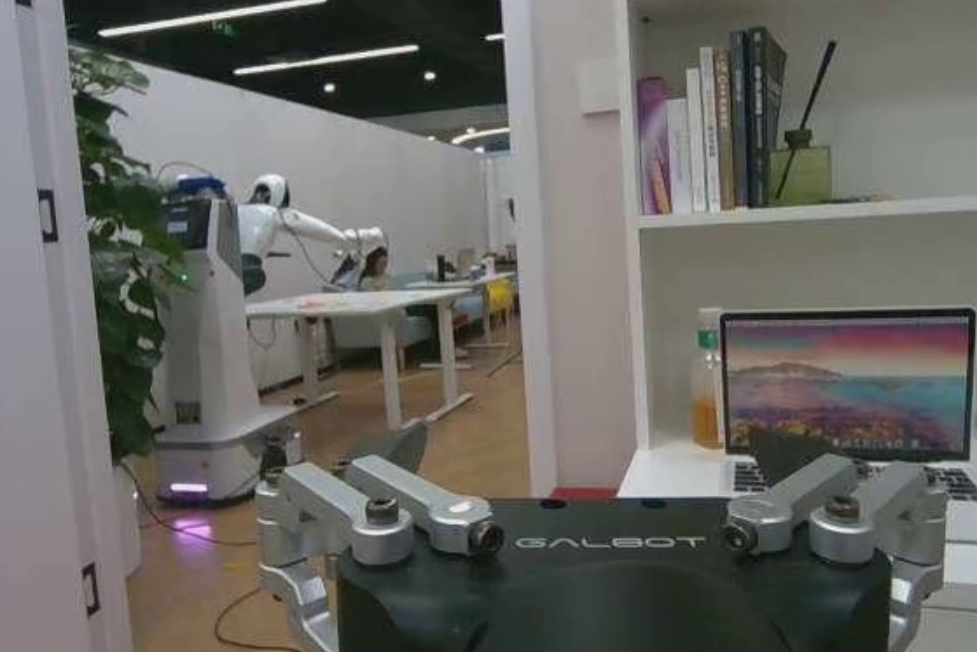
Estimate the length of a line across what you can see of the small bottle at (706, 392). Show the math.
Real size ≈ 20.1 cm
Edge pixels: (706, 310), (706, 446)
Apparent size = 446 - 310 = 136 px
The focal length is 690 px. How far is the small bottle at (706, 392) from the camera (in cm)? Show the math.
Depth = focal length * real size / apparent size = 690 * 20.1 / 136 = 102.0 cm
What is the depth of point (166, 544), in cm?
255.7
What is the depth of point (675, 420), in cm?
116.5
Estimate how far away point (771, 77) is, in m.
1.036
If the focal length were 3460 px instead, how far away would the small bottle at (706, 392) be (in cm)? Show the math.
Depth = focal length * real size / apparent size = 3460 * 20.1 / 136 = 511.4 cm
